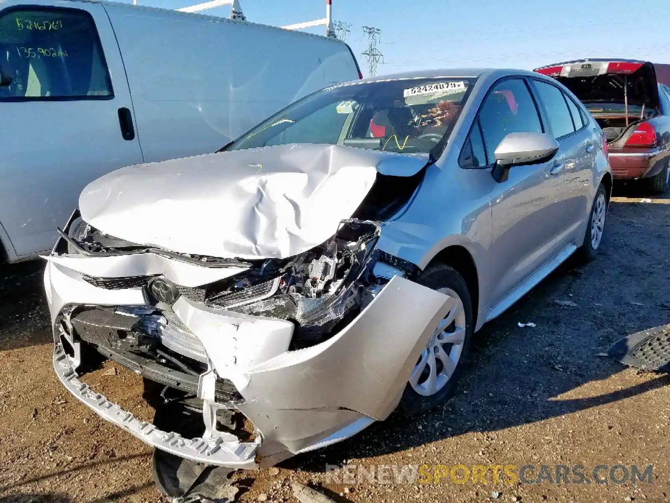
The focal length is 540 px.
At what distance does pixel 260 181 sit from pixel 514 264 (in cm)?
171

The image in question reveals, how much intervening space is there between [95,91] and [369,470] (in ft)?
10.7

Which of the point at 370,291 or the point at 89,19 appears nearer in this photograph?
the point at 370,291

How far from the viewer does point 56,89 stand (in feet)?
12.2

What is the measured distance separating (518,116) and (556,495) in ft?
7.31

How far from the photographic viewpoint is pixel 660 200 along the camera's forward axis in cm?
768

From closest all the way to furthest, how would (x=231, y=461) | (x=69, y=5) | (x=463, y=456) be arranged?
(x=231, y=461), (x=463, y=456), (x=69, y=5)

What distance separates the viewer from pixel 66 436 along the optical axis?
2510 millimetres

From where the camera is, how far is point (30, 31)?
12.0 feet

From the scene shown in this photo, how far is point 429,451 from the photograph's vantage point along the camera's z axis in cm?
236

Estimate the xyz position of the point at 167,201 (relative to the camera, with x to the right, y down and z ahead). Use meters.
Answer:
(-0.69, -0.20, 2.20)

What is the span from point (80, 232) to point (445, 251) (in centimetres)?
178

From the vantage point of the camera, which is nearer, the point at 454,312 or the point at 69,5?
the point at 454,312

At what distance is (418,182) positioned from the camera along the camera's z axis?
8.11 feet

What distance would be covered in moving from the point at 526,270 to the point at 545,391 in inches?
33.6

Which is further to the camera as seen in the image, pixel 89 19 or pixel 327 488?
pixel 89 19

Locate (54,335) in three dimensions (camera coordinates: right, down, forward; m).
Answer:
(-1.30, 0.39, 2.49)

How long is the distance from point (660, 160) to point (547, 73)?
6.23 ft

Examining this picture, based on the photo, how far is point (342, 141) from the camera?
313 centimetres

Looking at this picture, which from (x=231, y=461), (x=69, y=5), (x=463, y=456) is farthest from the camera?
(x=69, y=5)

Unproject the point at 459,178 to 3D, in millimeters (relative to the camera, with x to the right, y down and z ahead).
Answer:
(613, -359, 2645)

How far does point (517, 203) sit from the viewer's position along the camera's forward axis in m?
3.06

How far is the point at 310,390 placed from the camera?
184 cm
